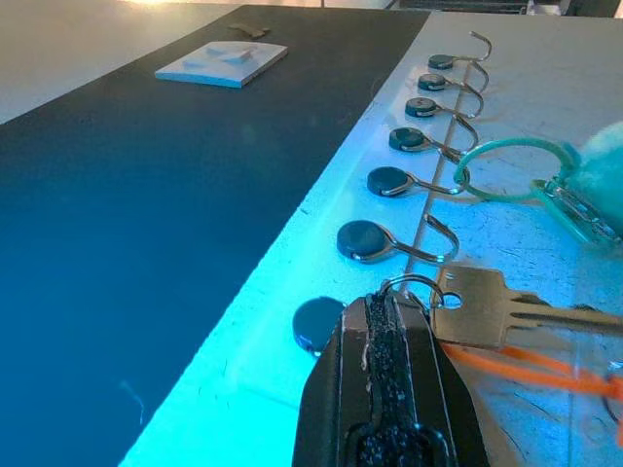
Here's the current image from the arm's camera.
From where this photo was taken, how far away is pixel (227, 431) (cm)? 11.2
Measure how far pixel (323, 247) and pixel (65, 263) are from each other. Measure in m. 0.114
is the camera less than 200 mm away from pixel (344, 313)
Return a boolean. True
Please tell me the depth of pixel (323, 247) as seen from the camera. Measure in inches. 6.5
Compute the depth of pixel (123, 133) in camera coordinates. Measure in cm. 26.3
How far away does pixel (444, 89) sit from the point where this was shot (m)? 0.278
